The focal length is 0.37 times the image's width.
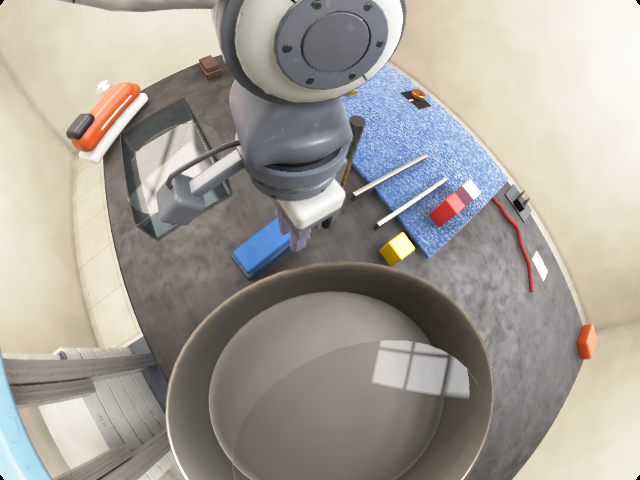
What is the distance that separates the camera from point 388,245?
376mm

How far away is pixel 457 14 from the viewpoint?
109.8 cm

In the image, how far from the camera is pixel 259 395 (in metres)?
0.307

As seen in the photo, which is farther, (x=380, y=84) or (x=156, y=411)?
(x=156, y=411)

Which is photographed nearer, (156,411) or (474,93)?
(156,411)

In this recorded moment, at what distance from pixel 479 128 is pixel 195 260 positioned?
2.370m

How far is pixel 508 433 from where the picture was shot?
0.971 feet

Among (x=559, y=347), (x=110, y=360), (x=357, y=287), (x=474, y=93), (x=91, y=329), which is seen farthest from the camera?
(x=474, y=93)

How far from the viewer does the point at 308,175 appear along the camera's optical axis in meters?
0.122

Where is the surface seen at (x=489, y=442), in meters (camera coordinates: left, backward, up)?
(-0.371, -0.291, -0.443)

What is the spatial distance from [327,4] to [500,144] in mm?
2349

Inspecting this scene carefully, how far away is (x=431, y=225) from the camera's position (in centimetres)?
43.2

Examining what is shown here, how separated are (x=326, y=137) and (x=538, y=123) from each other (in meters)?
2.169

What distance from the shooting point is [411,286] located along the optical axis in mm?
297

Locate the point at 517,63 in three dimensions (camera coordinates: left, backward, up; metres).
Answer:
(-1.493, -0.999, 1.334)

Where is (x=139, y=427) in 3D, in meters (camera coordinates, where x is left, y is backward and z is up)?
(0.628, -0.474, -0.652)

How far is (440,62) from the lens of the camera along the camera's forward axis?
1.581 meters

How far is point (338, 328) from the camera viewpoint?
1.175 feet

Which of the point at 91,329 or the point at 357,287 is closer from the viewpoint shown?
the point at 357,287

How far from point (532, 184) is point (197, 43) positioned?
3112mm

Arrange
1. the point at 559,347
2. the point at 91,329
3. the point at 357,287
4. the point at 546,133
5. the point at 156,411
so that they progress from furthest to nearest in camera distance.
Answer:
1. the point at 546,133
2. the point at 91,329
3. the point at 156,411
4. the point at 559,347
5. the point at 357,287

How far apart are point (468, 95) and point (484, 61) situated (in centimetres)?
38.2

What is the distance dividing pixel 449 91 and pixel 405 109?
6.057ft
